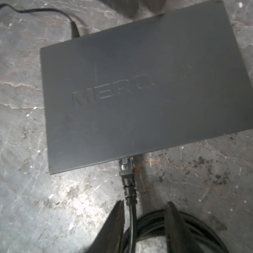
Q1. Camera-to-switch seen at (148, 87) range (metres)? No need to be exact. Return JSON.
A1. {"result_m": 0.12}

Q2. distance gripper fingertips→the black plug seen at (127, 168) (metres)? No need to be exact. Return JSON.
A2. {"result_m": 0.03}

Q3. To get the tool pointing straight at the switch seen at (148, 87), which way do I go and by how much (metres)? No need to be exact. Return JSON. Use signs: + is left and down.
A3. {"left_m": 0.00, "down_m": -0.06}

